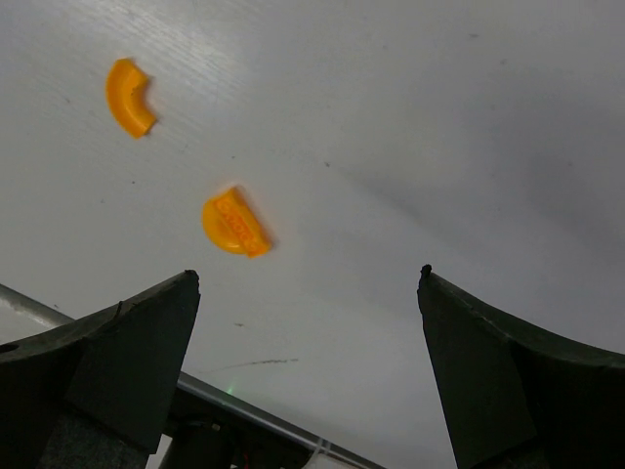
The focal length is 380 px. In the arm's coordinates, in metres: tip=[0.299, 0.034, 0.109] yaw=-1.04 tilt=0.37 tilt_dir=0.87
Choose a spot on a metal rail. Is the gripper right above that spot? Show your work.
Metal rail: pixel (244, 405)
Going straight down, the gripper lands at: (334, 180)
Gap right in the picture: about -0.086 m
Gap up in the picture: about -0.238 m
Picture right, in the arm's axes = (cos(yaw), sin(yaw)) = (cos(-1.04), sin(-1.04)) = (0.506, -0.862)
Picture up, in the arm's axes = (-sin(yaw), cos(yaw)) = (0.862, 0.506)
Move = gap right * picture right + gap up * picture up = -0.086 * (0.506, -0.862) + (-0.238) * (0.862, 0.506) = (-0.249, -0.046) m
Goal = tip + move = (0.299, 0.034) + (-0.249, -0.046) = (0.050, -0.012) m
Distance to move = sqrt((-0.249)^2 + (-0.046)^2) = 0.253 m
Lined up (within 0.02 m)? 0.253 >= 0.02, so no
